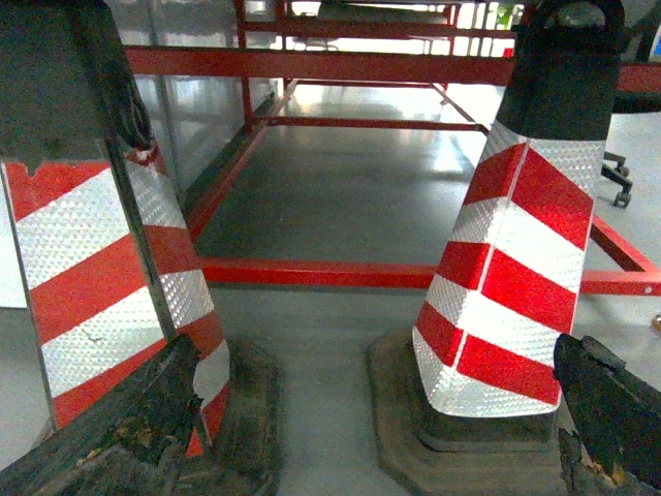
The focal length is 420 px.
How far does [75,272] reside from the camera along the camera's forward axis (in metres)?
0.431

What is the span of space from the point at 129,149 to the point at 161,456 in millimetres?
406

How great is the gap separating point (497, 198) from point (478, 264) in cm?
8.7

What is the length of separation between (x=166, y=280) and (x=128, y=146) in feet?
0.487

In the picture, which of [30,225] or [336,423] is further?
[336,423]

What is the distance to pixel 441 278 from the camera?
2.206ft

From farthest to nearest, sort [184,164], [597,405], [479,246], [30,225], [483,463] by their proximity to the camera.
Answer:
[184,164], [483,463], [479,246], [30,225], [597,405]

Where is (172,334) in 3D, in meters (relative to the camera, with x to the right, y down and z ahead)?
(-0.193, 0.088, 0.481)

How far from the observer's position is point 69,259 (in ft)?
1.394

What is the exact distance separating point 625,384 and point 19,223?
1.637ft

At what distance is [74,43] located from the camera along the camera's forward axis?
1.160 feet

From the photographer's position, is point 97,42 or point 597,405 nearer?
point 597,405

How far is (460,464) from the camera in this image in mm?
645

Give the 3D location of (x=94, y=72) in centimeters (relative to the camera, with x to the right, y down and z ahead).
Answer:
(-21.9, -16.5, 37.0)

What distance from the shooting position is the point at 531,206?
19.77 inches

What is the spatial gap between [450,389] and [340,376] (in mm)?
263

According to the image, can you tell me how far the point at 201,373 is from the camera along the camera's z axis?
1.788 ft

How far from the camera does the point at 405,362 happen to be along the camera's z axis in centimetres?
81.6

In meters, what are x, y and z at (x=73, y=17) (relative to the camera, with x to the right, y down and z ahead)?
(-0.224, -0.203, 0.349)

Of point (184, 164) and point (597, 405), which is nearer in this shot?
point (597, 405)

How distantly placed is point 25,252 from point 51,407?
201 millimetres

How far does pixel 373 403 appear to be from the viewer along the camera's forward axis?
0.748 meters

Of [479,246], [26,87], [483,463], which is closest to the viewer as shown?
[26,87]
